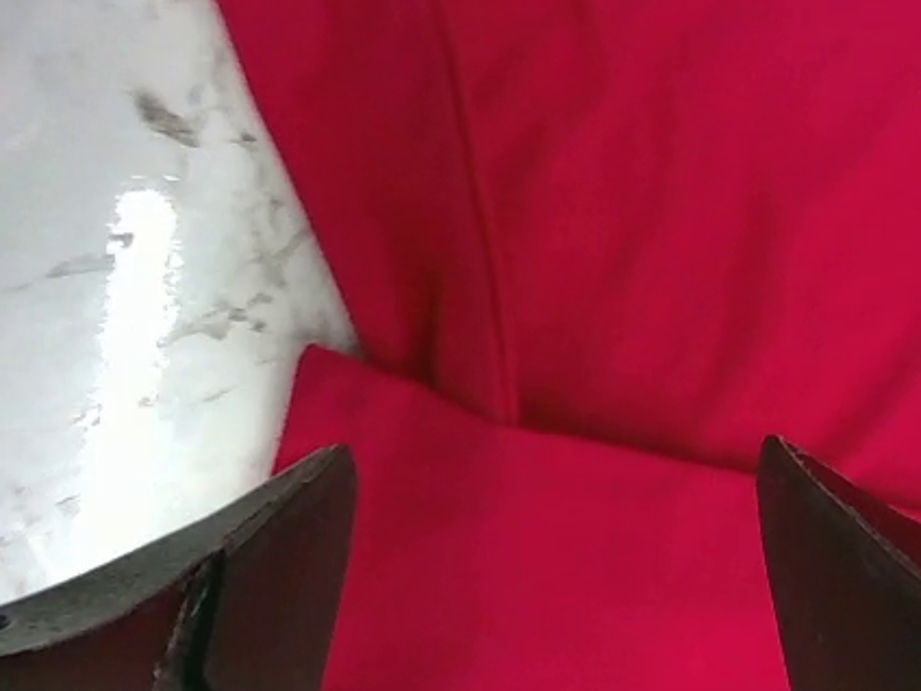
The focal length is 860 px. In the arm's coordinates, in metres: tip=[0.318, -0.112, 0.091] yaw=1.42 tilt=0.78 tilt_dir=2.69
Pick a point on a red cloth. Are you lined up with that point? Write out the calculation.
Red cloth: at (691, 144)
Where the gripper would land if lowered straight down: (482, 401)
Offset right in the picture ~ 0.061 m
Offset up in the picture ~ 0.064 m
Picture right, in the arm's axes = (cos(yaw), sin(yaw)) = (cos(1.42), sin(1.42)) = (0.150, 0.989)
Picture up, in the arm's axes = (-sin(yaw), cos(yaw)) = (-0.989, 0.150)
Move = offset right * picture right + offset up * picture up = 0.061 * (0.150, 0.989) + 0.064 * (-0.989, 0.150) = (-0.054, 0.070) m
Goal = tip + move = (0.318, -0.112) + (-0.054, 0.070) = (0.264, -0.042) m
Length of the move = sqrt((-0.054)**2 + 0.070**2) = 0.088 m
Lined up (within 0.02 m)? 0.088 >= 0.02, so no
